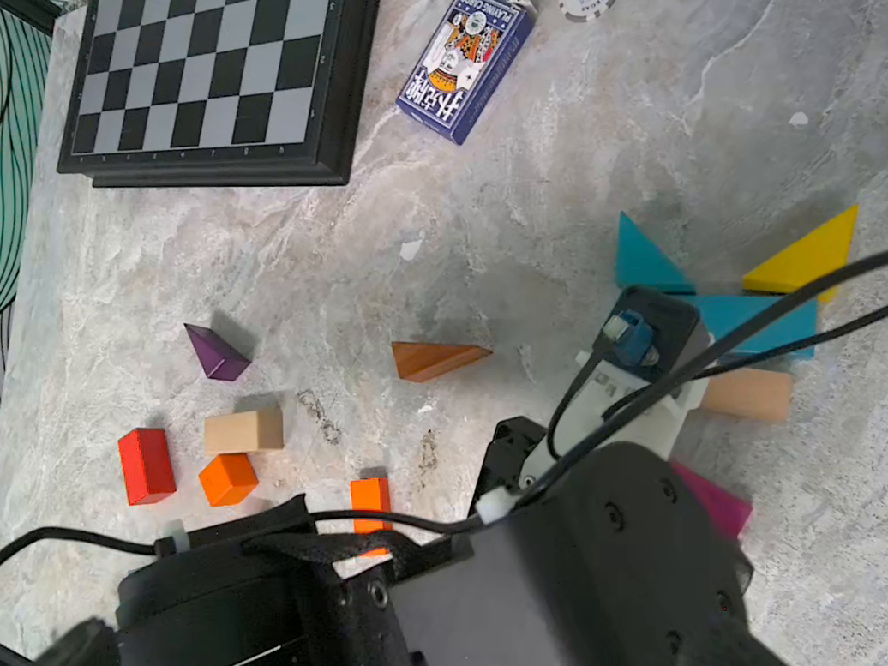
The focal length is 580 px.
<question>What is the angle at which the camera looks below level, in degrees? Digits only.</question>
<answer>63</answer>
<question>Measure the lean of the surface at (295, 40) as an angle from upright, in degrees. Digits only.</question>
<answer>89</answer>
